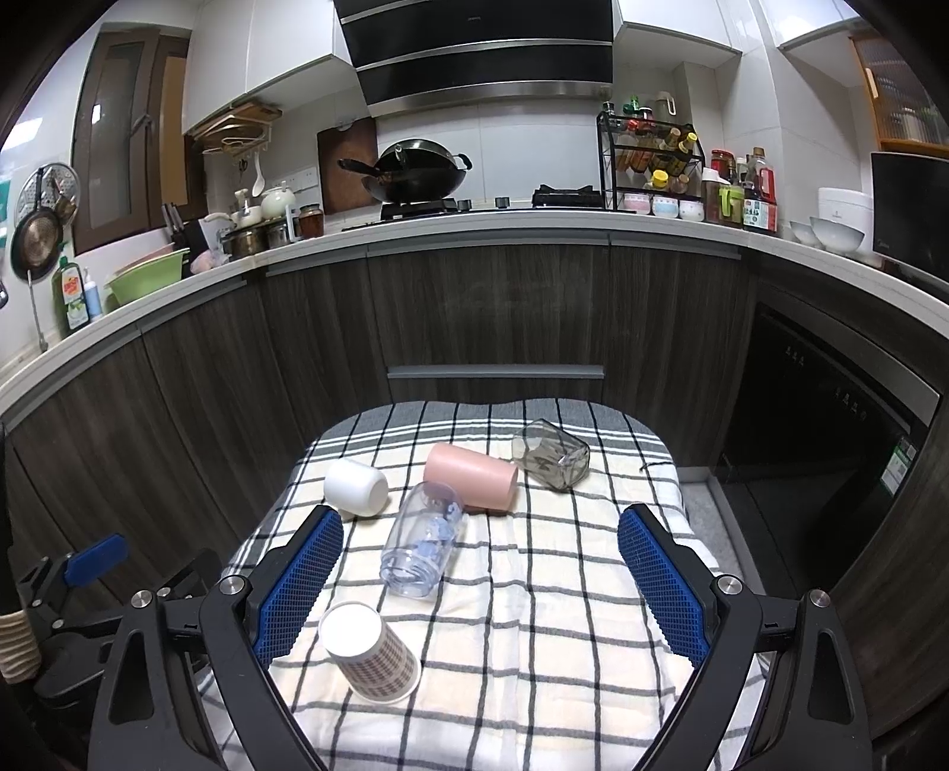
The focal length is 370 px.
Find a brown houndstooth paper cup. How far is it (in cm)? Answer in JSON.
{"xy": [380, 668], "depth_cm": 21.8}
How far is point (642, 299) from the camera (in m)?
0.799
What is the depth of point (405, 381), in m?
1.008
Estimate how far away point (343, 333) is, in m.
0.961
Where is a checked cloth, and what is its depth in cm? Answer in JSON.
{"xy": [548, 665], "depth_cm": 26.6}
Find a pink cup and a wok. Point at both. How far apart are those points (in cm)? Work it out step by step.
Pink cup: at (482, 480), depth ≈ 42.6 cm
Wok: at (407, 185), depth ≈ 89.8 cm
Difference across the image ≈ 75.5 cm
Depth difference = 89.8 − 42.6 = 47.2 cm
Straight-line distance = √(difference across the image² + depth difference²) = √(75.5² + 47.2²) = 89.0 cm
